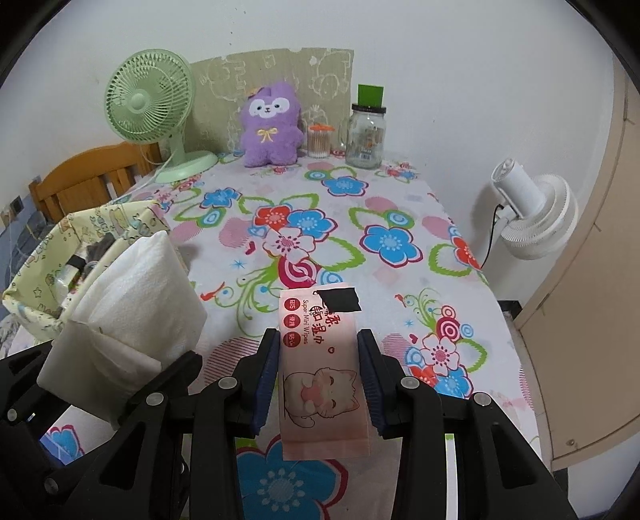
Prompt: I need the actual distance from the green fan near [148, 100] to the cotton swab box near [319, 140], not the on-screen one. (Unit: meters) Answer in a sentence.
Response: The real-world distance between the green fan near [148, 100] and the cotton swab box near [319, 140] is approximately 0.388 m.

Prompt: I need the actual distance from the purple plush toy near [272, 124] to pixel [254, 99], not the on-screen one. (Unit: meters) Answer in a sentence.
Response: The real-world distance between the purple plush toy near [272, 124] and pixel [254, 99] is approximately 0.100 m.

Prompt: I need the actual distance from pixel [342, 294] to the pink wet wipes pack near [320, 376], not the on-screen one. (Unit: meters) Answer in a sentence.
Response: The real-world distance between pixel [342, 294] and the pink wet wipes pack near [320, 376] is approximately 0.047 m.

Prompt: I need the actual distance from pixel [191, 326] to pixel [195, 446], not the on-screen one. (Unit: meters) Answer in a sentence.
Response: The real-world distance between pixel [191, 326] and pixel [195, 446] is approximately 0.071 m.

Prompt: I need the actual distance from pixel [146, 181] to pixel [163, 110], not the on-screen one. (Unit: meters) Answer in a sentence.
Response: The real-world distance between pixel [146, 181] and pixel [163, 110] is approximately 0.230 m.

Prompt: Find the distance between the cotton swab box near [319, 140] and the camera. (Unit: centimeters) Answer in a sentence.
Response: Along the camera's viewing axis, the cotton swab box near [319, 140] is 50.6 cm out.

